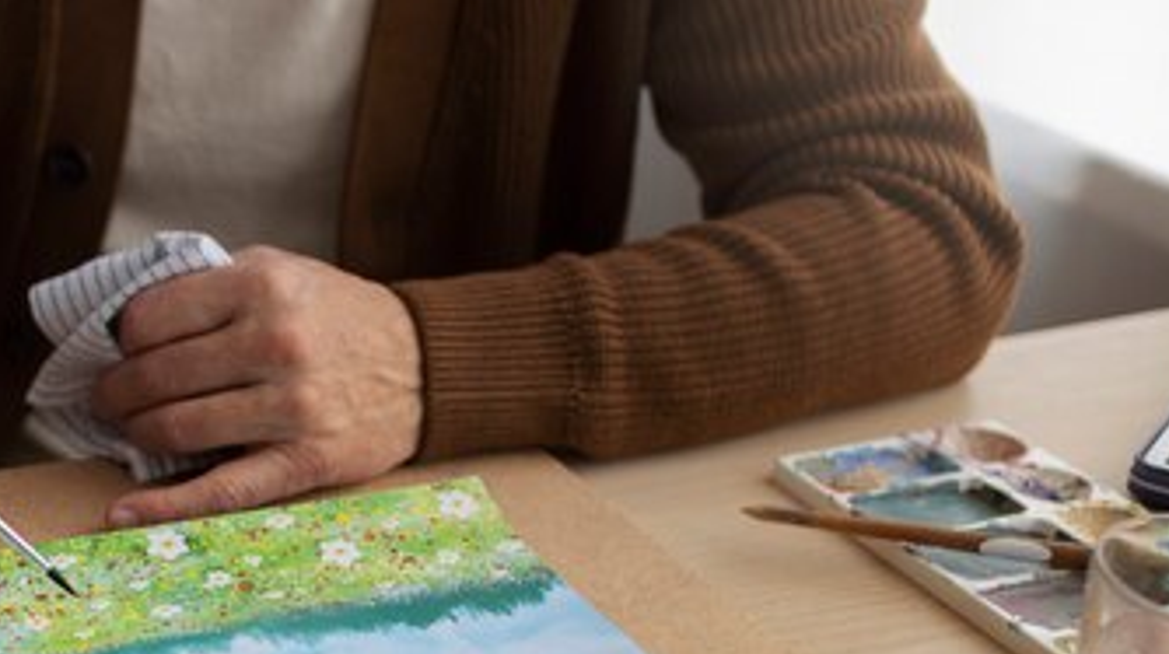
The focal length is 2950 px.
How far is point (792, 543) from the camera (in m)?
0.958
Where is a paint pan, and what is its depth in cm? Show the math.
Location: (981, 505)
Edges: (789, 456), (1079, 582)
Size in the image = √((1079 − 789)² + (582 − 456)²) = 316 px
Real size ≈ 10.4 cm
Distance = focal length × real size / size in the image = 2950 × 10.4 / 316 = 97.1 cm
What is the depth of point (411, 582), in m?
0.916
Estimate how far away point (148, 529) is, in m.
0.950
